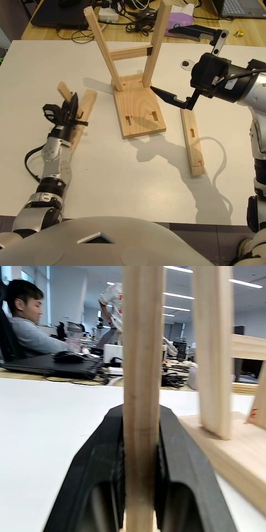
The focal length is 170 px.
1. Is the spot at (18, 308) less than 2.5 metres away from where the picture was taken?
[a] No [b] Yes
[b] Yes
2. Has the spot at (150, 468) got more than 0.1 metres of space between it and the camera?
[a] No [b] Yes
[a] No
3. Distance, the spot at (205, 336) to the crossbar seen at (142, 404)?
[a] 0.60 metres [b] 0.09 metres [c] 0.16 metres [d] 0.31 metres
[c] 0.16 metres
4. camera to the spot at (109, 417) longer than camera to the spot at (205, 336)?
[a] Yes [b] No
[b] No
